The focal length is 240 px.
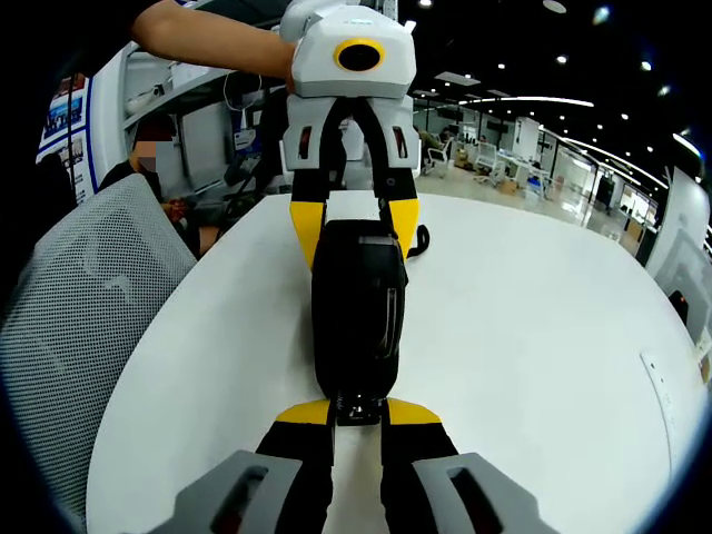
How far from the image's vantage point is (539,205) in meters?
2.98

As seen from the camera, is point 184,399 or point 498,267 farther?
point 498,267

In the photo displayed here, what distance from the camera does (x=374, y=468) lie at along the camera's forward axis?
9.5 centimetres

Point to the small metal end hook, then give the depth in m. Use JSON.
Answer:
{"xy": [358, 411], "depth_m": 0.109}

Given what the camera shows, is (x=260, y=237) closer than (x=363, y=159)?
Yes

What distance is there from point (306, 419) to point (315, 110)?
18.1 centimetres

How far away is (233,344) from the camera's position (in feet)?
0.51

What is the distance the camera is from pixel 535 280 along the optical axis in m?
0.23

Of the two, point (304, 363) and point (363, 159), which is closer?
point (304, 363)

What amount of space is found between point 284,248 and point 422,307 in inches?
6.96

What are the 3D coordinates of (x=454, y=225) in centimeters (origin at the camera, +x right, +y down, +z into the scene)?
(14.5, -8.9, 33.2)

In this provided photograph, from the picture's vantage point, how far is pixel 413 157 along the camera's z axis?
0.14 meters

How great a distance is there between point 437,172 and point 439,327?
3.98m

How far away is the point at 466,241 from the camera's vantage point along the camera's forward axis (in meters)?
0.29

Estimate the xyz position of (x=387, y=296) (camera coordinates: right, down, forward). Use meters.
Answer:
(0.012, 0.006, 0.103)

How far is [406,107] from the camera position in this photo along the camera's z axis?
0.13 metres

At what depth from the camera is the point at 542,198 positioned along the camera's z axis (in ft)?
10.46

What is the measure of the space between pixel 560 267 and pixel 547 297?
111 millimetres
